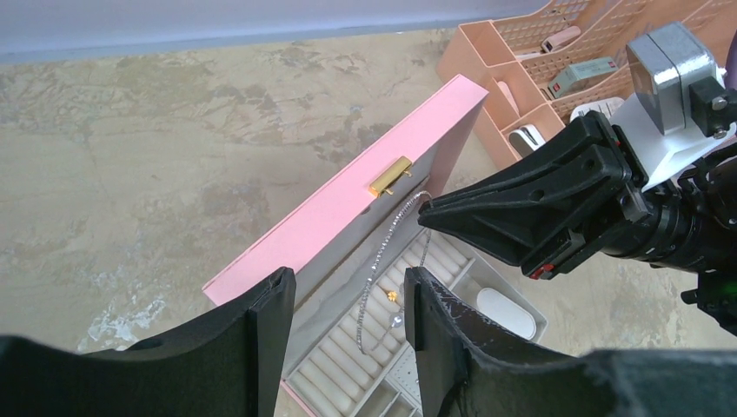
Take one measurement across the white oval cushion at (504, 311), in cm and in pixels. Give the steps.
Physical size: about 7.2 cm
Edge pixels: (478, 294), (535, 332)
Size in the image = sqrt((535 - 478)^2 + (332 - 294)^2) = 69 px
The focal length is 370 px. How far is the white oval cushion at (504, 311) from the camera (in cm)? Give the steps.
Distance from the camera = focal length * physical size / size in the image = 370 * 7.2 / 69 = 38.6 cm
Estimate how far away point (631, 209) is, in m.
0.20
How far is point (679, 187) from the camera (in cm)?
24.0
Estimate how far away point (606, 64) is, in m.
0.66
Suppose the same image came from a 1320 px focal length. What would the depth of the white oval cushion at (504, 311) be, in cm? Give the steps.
Distance from the camera = focal length * physical size / size in the image = 1320 * 7.2 / 69 = 137.7 cm
